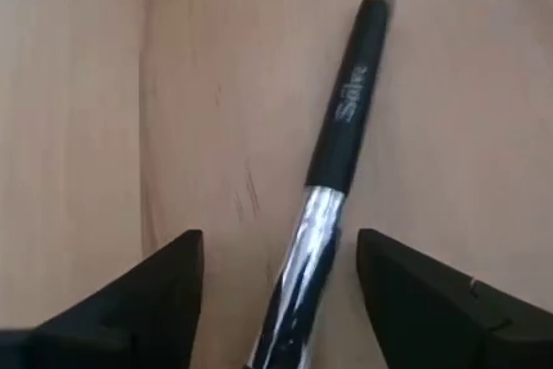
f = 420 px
(1) left or right of the jaws: the dark-handled brush near 341,124
Solution: Right.
(2) How far in the gripper's pointing direction does the dark-handled brush near 341,124 lie beyond the fingertips?
Solution: 0.7 in.
